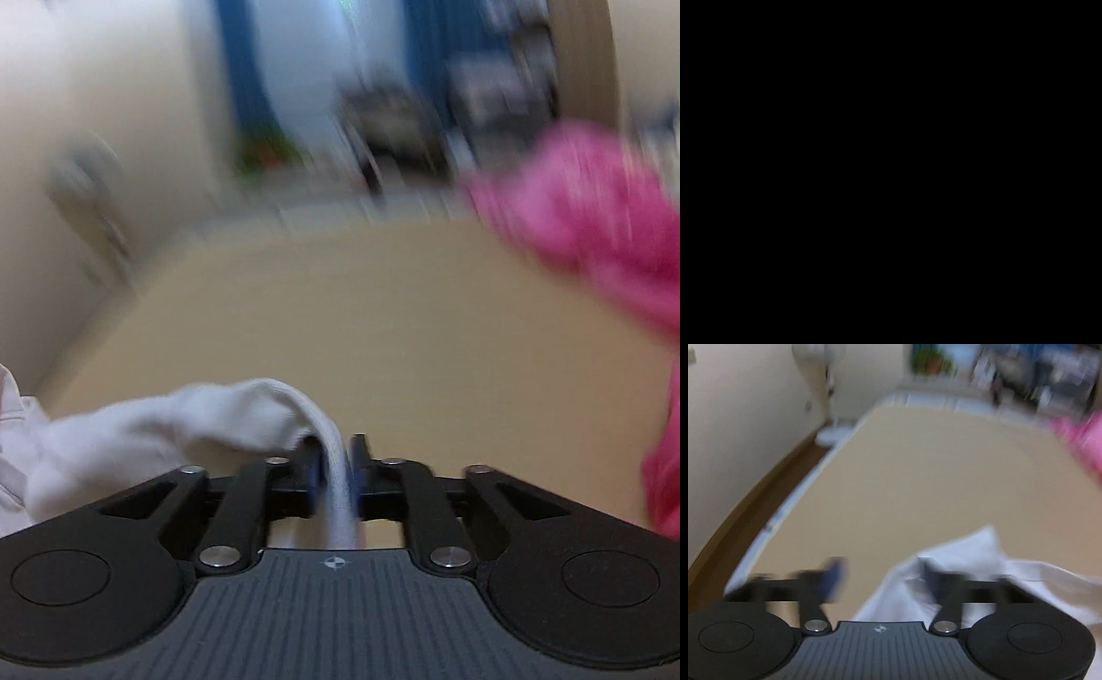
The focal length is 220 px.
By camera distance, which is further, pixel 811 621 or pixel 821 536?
pixel 821 536

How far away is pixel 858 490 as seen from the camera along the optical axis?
0.667 meters

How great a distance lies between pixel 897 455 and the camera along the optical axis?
81.8 centimetres

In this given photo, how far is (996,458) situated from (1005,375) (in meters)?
1.417

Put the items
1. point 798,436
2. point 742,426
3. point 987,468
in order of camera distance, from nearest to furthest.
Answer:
1. point 987,468
2. point 742,426
3. point 798,436

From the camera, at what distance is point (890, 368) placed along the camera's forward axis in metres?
1.664

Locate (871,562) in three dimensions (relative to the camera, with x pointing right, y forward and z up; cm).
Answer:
(-5.1, 48.7, -11.5)

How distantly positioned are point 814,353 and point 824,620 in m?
1.859

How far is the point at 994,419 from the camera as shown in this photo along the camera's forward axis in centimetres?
116.4

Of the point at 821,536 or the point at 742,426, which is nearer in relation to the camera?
the point at 821,536

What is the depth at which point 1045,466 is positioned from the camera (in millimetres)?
813

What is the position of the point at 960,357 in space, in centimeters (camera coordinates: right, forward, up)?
(81.3, 207.3, 185.1)

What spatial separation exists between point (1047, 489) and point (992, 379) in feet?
4.791

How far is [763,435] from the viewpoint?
131.4 cm

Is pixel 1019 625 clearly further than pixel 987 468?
No

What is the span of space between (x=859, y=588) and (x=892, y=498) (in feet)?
0.951

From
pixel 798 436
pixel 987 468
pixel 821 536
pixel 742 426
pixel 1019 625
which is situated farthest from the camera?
pixel 798 436

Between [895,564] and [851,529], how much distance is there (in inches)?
6.05

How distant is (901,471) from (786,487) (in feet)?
3.545

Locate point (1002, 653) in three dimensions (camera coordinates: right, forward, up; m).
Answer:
(0.030, 0.046, -0.039)

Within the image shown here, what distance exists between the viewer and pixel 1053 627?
0.051 m

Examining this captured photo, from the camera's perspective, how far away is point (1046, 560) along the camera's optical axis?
1.555 ft

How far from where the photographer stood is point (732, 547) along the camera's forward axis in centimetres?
105.4
